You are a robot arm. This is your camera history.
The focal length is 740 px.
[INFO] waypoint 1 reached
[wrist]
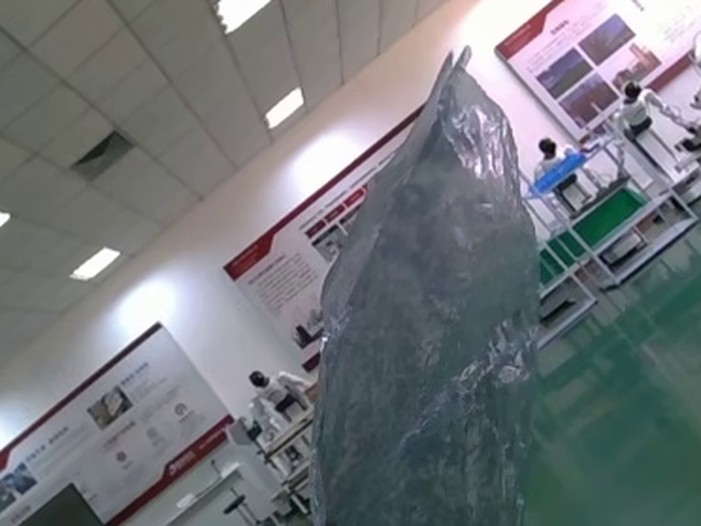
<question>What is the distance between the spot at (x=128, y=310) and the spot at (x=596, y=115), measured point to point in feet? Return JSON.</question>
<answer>{"estimate_ft": 17.9}</answer>
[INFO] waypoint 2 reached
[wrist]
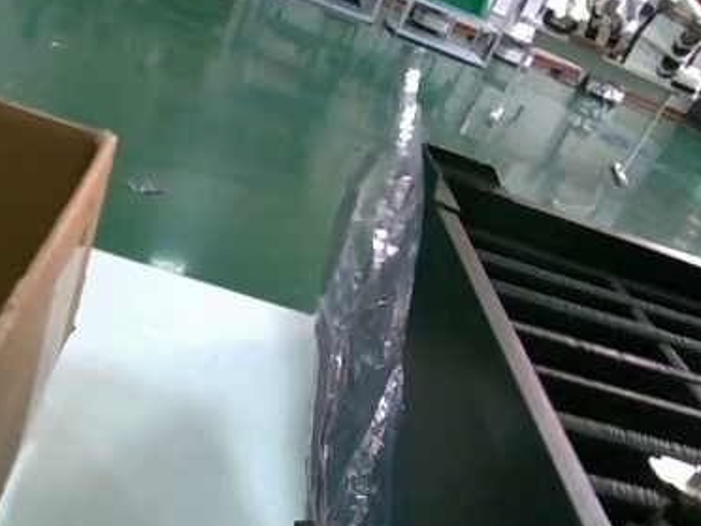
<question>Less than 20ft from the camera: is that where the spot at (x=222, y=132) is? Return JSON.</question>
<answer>{"estimate": true}</answer>
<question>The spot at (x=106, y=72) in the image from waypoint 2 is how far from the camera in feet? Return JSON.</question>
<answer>{"estimate_ft": 10.3}</answer>
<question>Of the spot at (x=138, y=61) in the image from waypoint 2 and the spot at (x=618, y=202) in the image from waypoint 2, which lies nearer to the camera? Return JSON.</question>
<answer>{"estimate": "spot at (x=138, y=61) in the image from waypoint 2"}</answer>
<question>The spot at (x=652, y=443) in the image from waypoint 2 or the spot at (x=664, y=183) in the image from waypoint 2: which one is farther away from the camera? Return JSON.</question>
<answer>{"estimate": "spot at (x=664, y=183) in the image from waypoint 2"}</answer>
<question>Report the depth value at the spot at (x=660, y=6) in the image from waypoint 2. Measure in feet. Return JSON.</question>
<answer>{"estimate_ft": 15.0}</answer>
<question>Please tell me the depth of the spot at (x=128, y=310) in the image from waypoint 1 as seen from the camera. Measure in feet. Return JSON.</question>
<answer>{"estimate_ft": 27.3}</answer>
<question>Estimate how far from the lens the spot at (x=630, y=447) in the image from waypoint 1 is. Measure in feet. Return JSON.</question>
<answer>{"estimate_ft": 11.6}</answer>
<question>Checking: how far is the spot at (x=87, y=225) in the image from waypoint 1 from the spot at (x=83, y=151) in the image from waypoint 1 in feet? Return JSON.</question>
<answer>{"estimate_ft": 4.5}</answer>
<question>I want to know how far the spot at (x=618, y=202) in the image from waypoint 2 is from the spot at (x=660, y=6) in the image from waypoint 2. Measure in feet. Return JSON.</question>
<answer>{"estimate_ft": 3.9}</answer>
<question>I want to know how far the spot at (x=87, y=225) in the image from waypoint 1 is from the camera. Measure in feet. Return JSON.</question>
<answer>{"estimate_ft": 22.9}</answer>
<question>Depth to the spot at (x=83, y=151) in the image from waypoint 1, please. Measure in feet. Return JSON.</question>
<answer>{"estimate_ft": 19.1}</answer>
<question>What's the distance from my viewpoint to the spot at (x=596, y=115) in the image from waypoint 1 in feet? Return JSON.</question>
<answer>{"estimate_ft": 25.6}</answer>
